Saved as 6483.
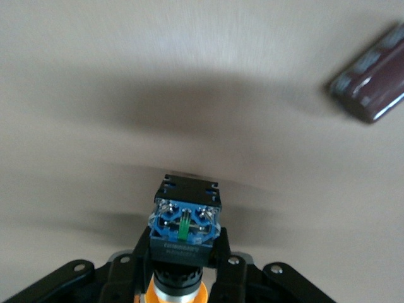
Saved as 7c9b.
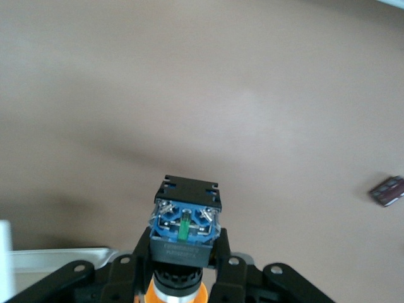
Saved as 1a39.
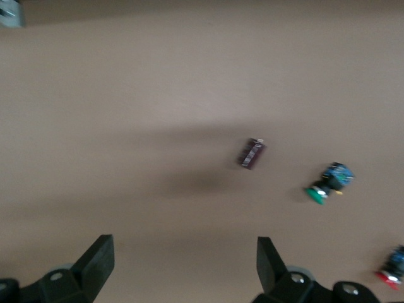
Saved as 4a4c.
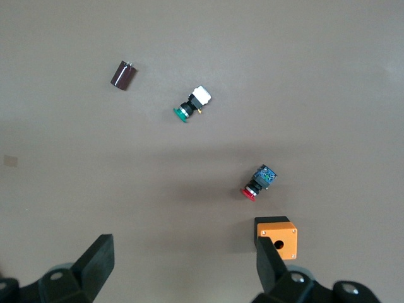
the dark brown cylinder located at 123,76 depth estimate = 49 centimeters
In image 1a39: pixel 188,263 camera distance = 49 centimeters
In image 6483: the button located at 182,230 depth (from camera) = 13 centimeters
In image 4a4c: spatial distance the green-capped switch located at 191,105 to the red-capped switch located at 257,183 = 22 centimeters
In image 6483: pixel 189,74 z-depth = 14 centimeters
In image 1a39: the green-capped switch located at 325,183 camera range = 44 centimeters
